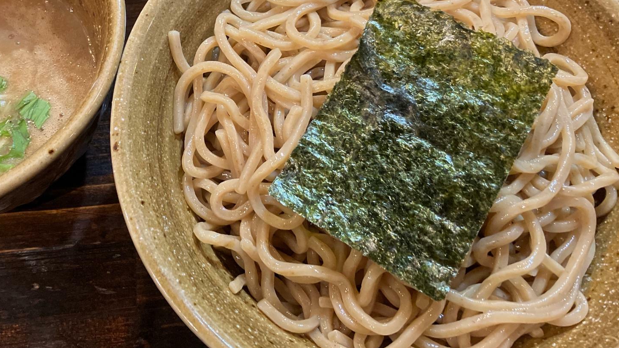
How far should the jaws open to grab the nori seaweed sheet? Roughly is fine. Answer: About 0.07 meters, judging by the image.
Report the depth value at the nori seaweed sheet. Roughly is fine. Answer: 0.27 meters.
